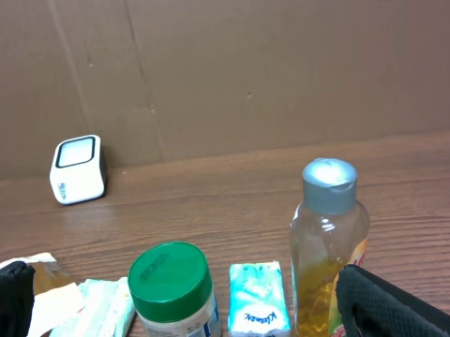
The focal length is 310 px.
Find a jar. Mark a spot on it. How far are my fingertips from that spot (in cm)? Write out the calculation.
Where the fingertips would meet: pixel (190, 278), depth ≈ 9.5 cm
Jar: pixel (170, 284), depth ≈ 22.8 cm
Ahead = object depth - fingertip depth = 22.8 - 9.5 = 13.3 cm
Right of the fingertips ≈ -1.6 cm
Down from the fingertips ≈ 5.3 cm
Straight-line distance = sqrt(ahead^2 + right^2 + down^2) = sqrt(13.3^2 + (-1.6)^2 + 5.3^2) = 14.4 cm
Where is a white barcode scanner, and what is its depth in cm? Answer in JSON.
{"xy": [78, 169], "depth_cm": 53.0}
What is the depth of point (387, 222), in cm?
36.2
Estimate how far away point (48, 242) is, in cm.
45.5
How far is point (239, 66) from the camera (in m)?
0.552
